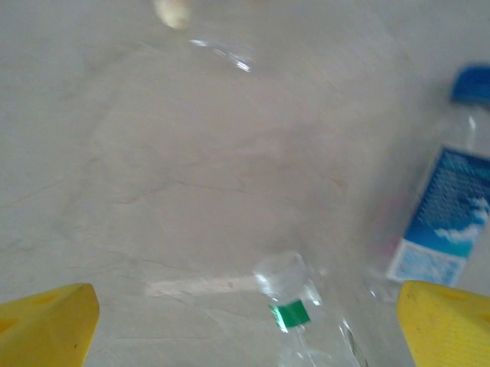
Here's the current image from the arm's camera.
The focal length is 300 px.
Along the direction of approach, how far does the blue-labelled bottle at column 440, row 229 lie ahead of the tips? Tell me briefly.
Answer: 8.4cm along the approach axis.
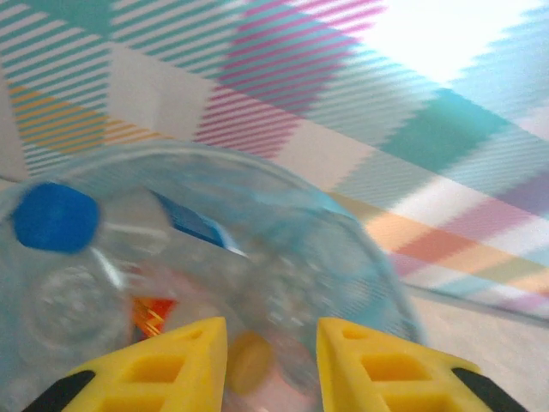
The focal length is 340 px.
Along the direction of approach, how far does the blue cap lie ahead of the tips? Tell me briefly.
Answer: 6.0cm along the approach axis.
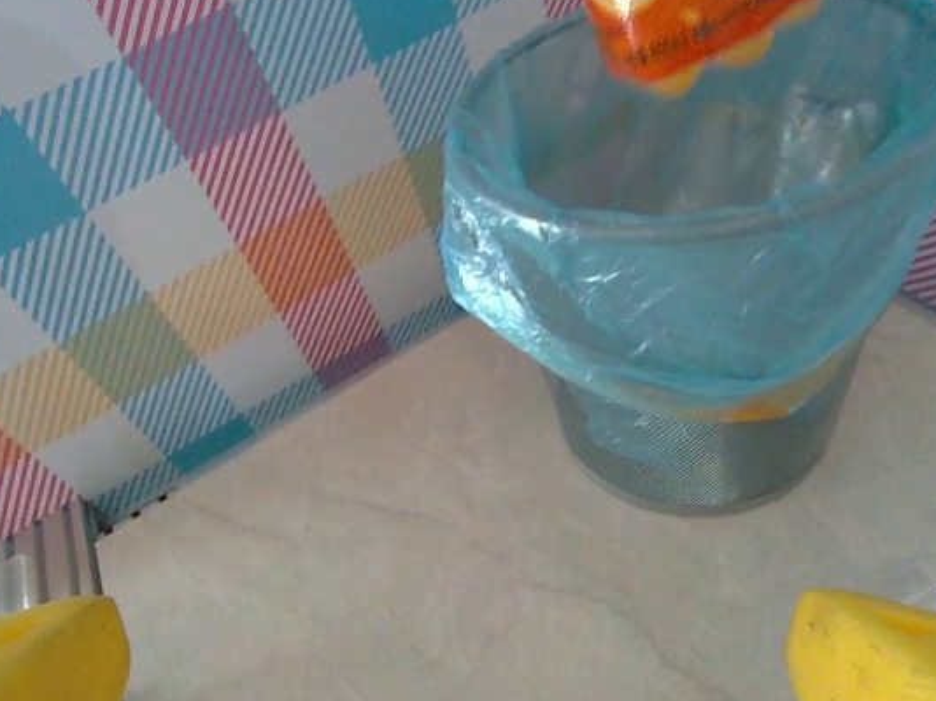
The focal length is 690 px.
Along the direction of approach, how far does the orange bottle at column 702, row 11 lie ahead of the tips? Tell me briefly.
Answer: 14.0cm along the approach axis.
